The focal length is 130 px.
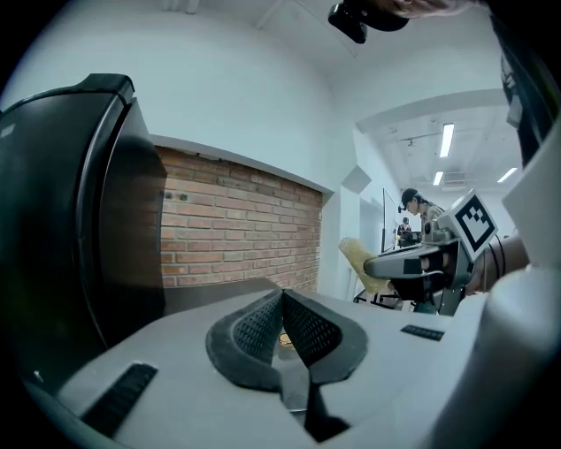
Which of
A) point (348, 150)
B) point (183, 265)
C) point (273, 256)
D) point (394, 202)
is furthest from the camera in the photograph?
point (394, 202)

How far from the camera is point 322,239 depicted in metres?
1.176

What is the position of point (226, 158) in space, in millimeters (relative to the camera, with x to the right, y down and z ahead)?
(-283, -342, 623)

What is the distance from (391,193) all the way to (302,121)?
3.254 meters

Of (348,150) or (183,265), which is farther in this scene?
(348,150)

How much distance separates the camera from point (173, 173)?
528 millimetres

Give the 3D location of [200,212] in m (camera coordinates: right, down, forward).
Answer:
(-0.406, -0.060, 0.618)

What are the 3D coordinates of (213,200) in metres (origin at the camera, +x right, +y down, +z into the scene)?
(-0.353, -0.128, 0.657)

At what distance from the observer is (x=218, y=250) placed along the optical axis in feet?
2.204

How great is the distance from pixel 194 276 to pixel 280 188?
75.5 centimetres

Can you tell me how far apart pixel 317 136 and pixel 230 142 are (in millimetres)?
771

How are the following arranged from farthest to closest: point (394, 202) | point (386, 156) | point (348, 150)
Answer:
1. point (386, 156)
2. point (394, 202)
3. point (348, 150)

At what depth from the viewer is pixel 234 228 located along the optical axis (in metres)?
0.727

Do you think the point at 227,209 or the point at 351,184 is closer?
the point at 227,209

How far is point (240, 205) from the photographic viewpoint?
0.747m

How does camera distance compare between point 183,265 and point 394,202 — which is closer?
point 183,265

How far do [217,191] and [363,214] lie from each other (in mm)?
1604

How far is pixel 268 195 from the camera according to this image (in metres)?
0.863

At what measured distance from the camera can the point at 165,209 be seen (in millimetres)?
513

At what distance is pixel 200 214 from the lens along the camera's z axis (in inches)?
24.33

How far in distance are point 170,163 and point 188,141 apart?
0.167 metres

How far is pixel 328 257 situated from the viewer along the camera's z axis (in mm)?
1117

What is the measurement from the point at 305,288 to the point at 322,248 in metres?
0.384
